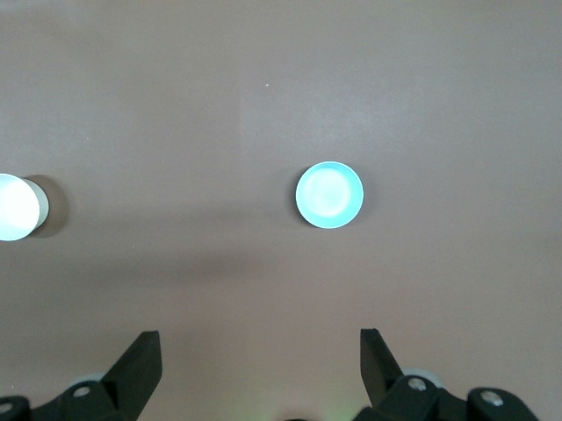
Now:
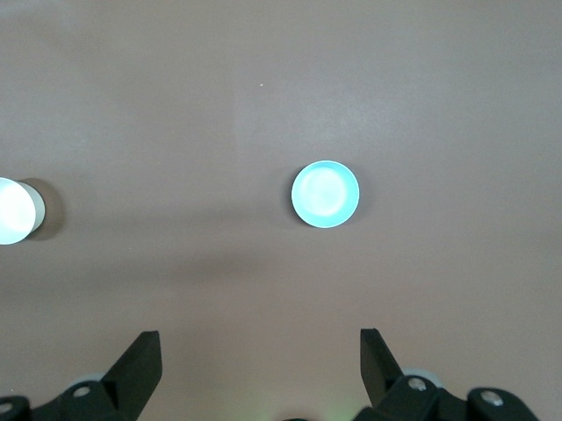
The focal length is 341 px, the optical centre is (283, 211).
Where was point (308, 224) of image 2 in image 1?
[312, 225]
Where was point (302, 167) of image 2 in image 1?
[307, 168]
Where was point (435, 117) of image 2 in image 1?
[440, 119]
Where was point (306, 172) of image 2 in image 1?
[311, 172]
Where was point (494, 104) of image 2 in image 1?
[499, 108]
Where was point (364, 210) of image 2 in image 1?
[368, 211]
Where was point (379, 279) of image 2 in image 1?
[382, 280]
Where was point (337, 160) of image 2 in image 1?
[341, 161]
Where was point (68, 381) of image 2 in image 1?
[68, 380]
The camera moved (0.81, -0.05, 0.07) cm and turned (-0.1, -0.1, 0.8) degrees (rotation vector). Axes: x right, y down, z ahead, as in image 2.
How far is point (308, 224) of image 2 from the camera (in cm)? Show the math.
Same point in image 1: (312, 225)
Lens distortion: small
Without the rotation = (312, 225) rotated by (0.1, 0.1, -0.8) degrees = (313, 224)
Parallax in x = 313 - 308 = 5 px, too small to triangulate
Estimated depth ~ 65.4 cm
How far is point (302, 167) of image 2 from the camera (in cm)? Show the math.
Same point in image 1: (307, 168)
Lens distortion: small
Without the rotation = (307, 168) rotated by (0.1, 0.1, -0.8) degrees = (307, 167)
Parallax in x = 307 - 302 = 5 px, too small to triangulate
Estimated depth ~ 63.7 cm
